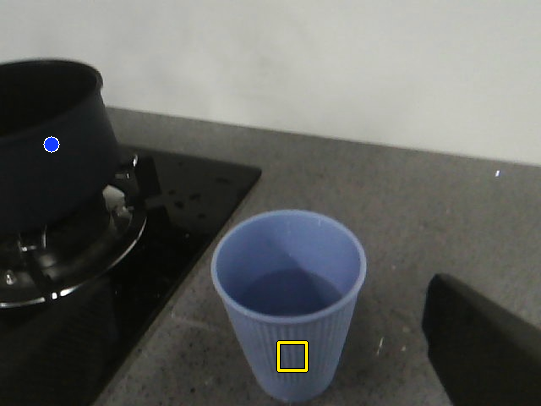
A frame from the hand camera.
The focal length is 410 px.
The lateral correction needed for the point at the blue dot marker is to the left.
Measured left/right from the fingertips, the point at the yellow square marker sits 0.4 in to the right.
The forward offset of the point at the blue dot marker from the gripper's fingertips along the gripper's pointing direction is 7.4 in.
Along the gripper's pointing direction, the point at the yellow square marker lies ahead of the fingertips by 2.8 in.
